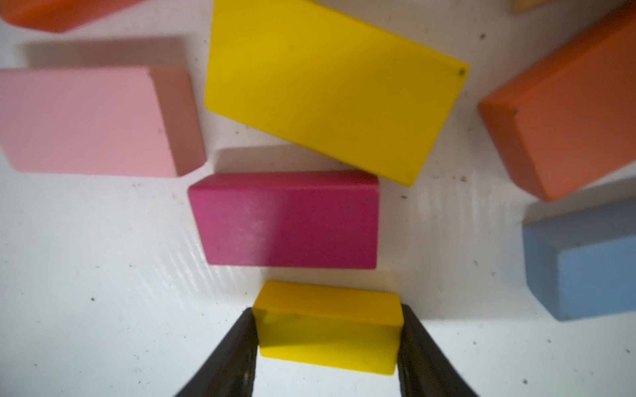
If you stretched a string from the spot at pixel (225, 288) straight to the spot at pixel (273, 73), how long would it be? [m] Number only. 0.091
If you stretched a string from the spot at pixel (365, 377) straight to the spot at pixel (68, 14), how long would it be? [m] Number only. 0.175
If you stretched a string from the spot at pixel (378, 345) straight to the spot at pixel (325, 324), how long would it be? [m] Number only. 0.022
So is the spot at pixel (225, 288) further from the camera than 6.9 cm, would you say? Yes.
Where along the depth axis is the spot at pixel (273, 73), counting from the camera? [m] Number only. 0.058
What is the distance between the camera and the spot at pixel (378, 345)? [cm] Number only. 8.6
